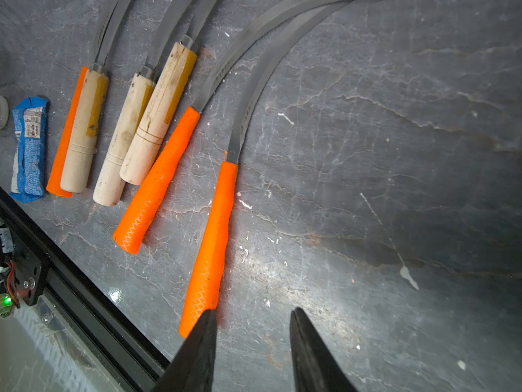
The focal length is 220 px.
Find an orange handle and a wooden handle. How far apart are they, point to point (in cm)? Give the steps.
Orange handle: pixel (203, 290), depth ≈ 18.1 cm
Wooden handle: pixel (110, 184), depth ≈ 22.0 cm
Offset in the image plane ≈ 13.3 cm
Depth offset = 22.0 − 18.1 = 3.9 cm
Total distance = √(offset in the image plane² + depth offset²) = √(13.3² + 3.9²) = 13.9 cm
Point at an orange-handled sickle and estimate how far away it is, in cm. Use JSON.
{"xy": [53, 187], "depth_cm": 25.4}
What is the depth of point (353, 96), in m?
0.155
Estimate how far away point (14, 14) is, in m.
0.326
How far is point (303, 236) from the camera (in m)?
0.170
